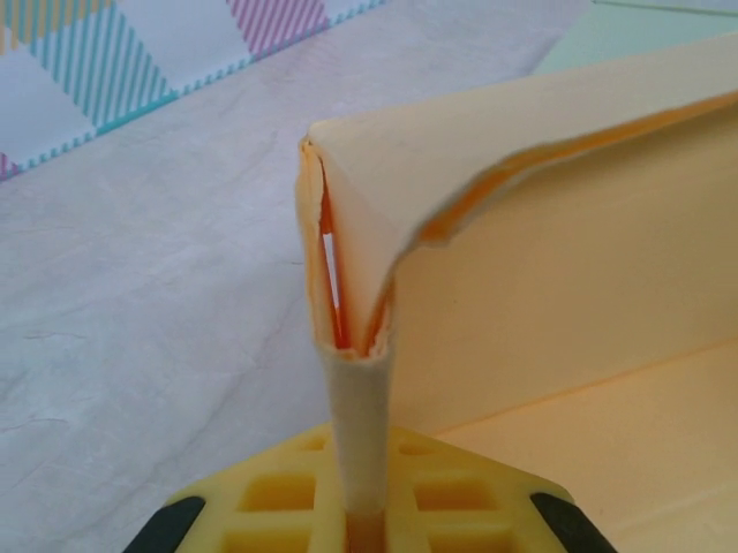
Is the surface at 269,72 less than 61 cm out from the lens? yes
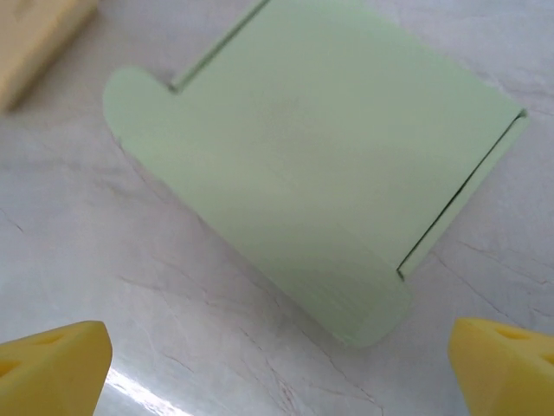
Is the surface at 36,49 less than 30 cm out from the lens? yes
